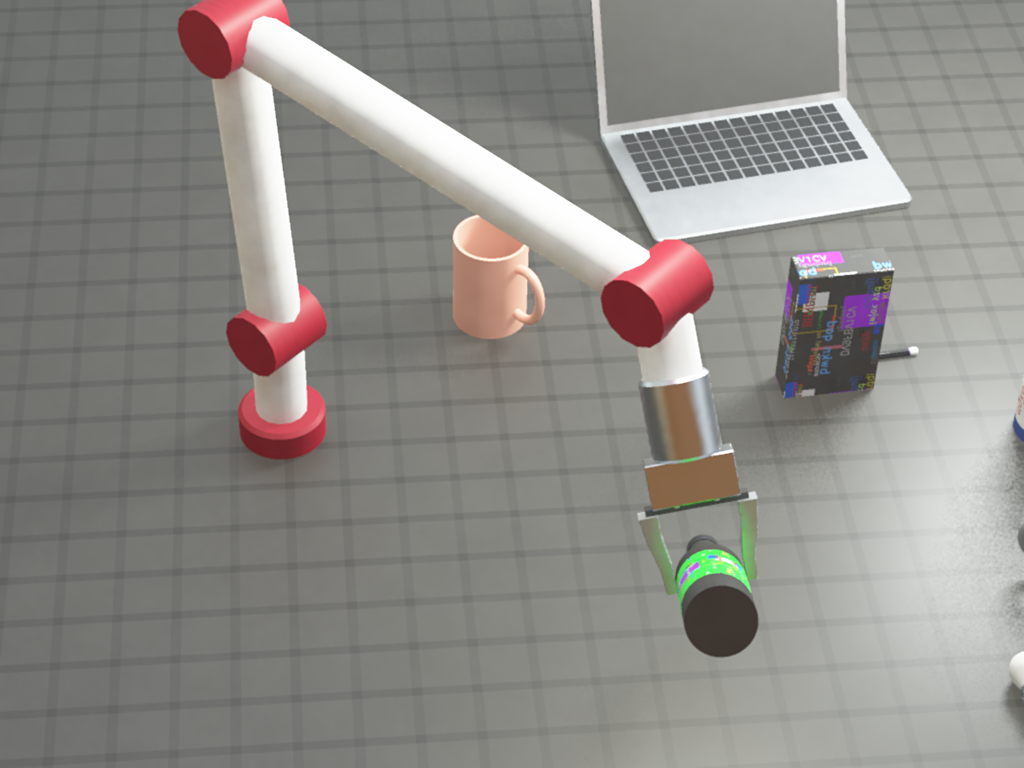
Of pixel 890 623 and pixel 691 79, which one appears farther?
pixel 691 79

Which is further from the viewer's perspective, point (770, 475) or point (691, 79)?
point (691, 79)

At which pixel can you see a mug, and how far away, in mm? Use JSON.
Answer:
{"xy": [491, 281], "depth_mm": 2330}

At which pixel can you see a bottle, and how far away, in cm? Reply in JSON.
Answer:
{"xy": [715, 598], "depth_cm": 183.1}

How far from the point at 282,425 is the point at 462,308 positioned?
0.833 ft

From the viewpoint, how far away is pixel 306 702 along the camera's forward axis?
6.616 feet

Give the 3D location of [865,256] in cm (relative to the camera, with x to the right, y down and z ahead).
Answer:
(34.8, -12.5, 224.5)

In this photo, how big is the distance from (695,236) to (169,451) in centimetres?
63.8

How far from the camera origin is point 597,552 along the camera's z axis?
2159mm

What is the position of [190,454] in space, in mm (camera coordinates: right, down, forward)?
(-316, 69, 2245)

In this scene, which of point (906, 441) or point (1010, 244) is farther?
point (1010, 244)

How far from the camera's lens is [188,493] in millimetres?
2205

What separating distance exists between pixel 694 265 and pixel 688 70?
0.79 metres

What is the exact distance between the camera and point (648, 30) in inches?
102.59

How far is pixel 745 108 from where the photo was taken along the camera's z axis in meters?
2.67

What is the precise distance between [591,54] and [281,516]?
33.58 inches

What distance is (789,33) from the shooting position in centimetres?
265.2

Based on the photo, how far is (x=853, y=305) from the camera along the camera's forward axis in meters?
2.25

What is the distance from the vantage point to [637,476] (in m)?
2.24
